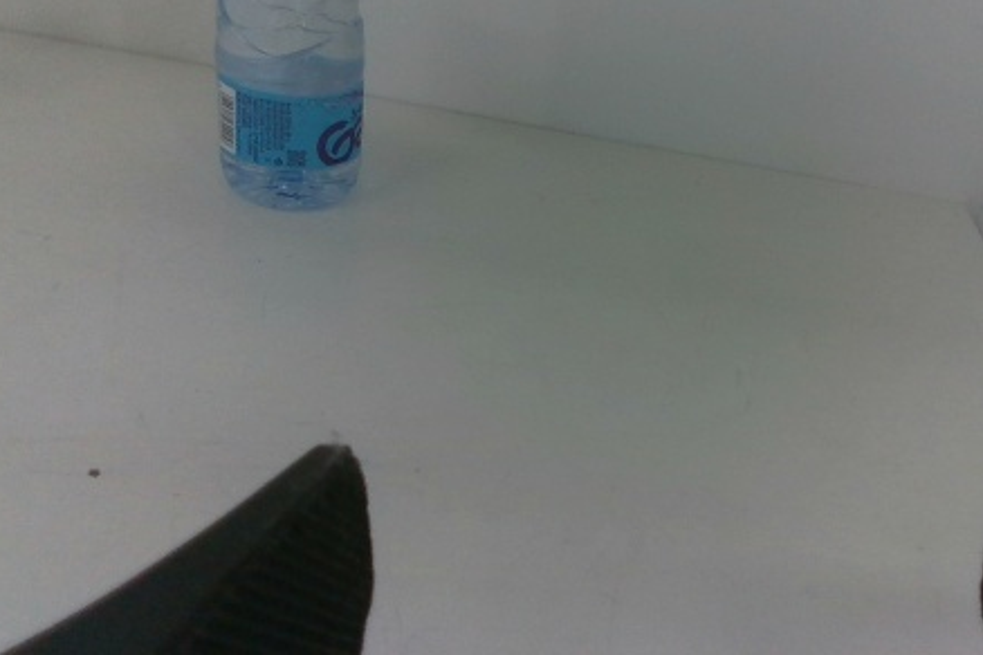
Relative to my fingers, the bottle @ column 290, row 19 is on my left.
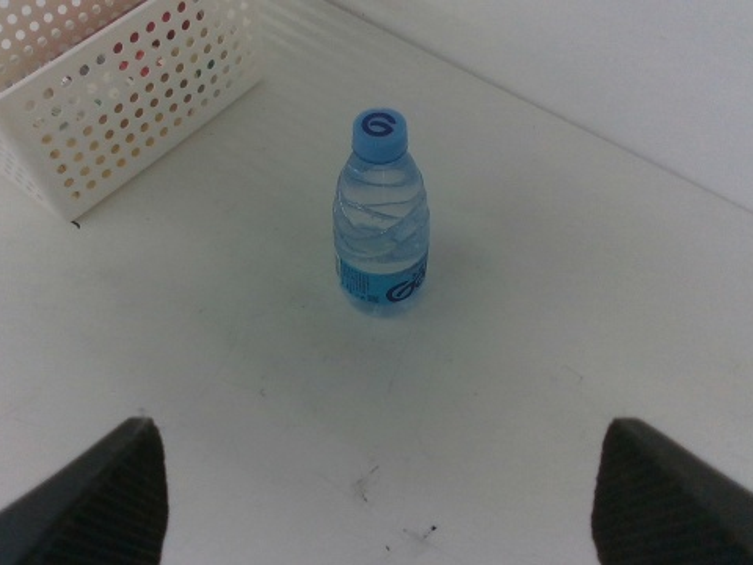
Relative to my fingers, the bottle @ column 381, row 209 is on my right.
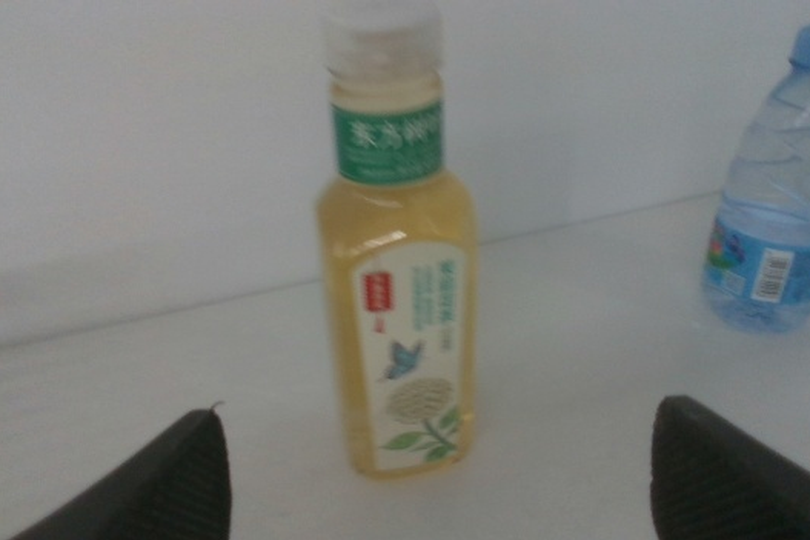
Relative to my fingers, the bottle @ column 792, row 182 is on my right.
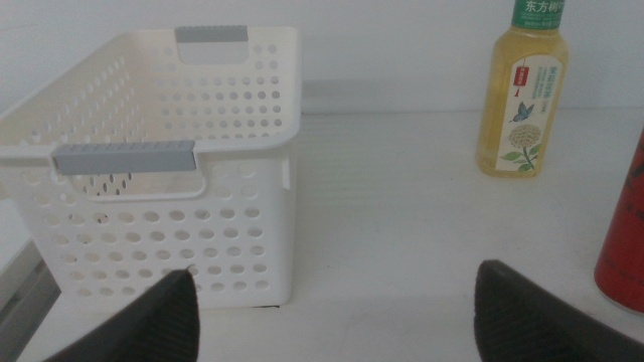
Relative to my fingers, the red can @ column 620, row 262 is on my right.
